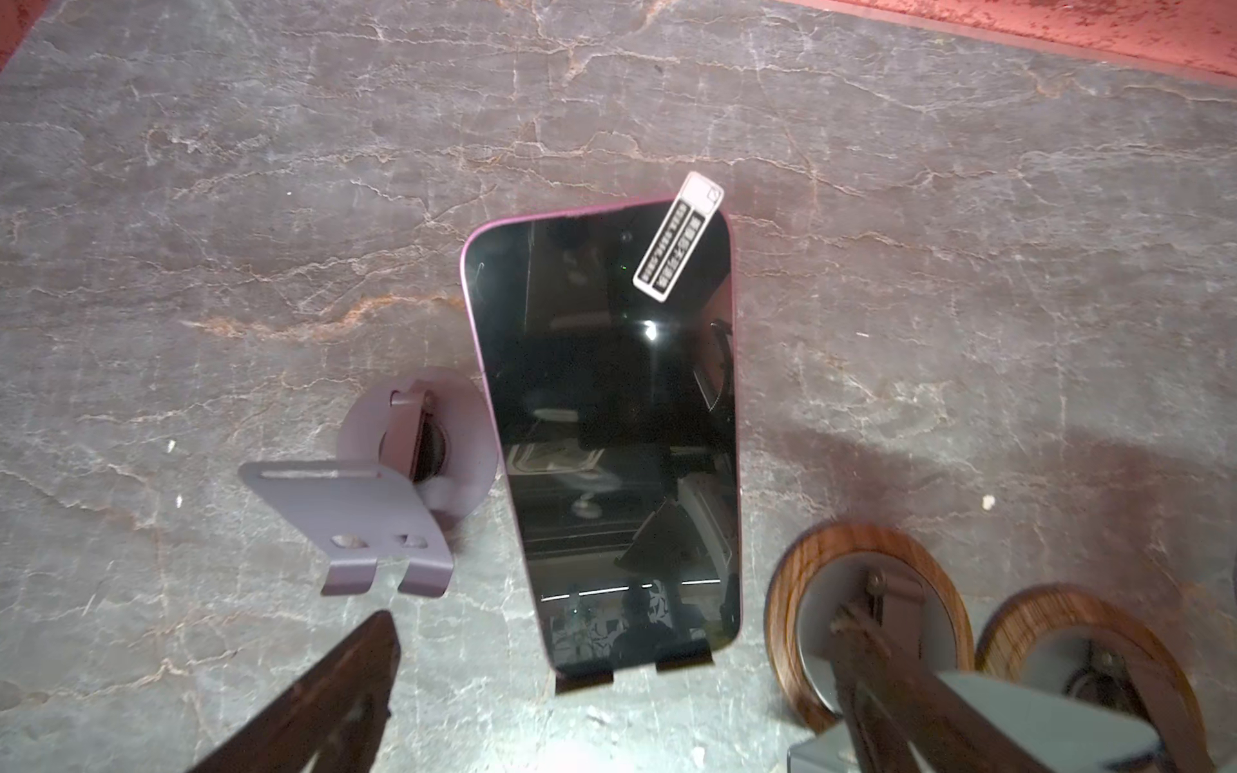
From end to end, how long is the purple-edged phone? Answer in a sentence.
I'd say 0.143 m.
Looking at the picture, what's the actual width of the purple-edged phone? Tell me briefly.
0.069 m
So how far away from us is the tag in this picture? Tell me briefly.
Looks like 0.109 m.
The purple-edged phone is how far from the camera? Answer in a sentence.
It's 0.120 m away.
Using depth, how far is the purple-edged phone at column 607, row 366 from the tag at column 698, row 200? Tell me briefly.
Roughly 0.046 m.
